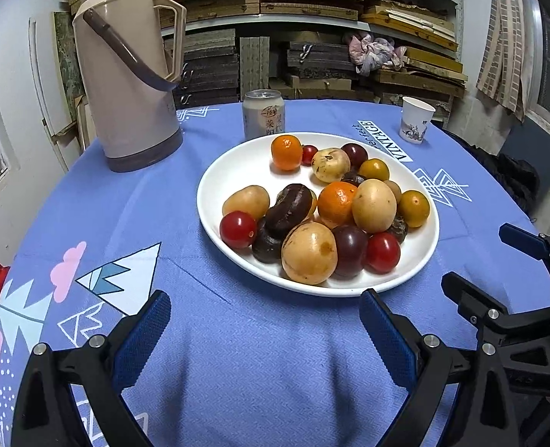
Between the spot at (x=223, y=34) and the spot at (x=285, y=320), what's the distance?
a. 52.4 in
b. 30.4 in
a
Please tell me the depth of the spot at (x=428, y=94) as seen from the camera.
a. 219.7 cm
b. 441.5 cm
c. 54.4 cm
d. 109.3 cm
d
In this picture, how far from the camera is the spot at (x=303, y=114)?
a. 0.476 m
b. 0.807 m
a
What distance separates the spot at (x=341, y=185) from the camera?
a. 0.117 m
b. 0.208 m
b
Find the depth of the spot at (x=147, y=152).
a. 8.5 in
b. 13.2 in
b
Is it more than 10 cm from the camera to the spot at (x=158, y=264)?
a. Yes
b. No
a
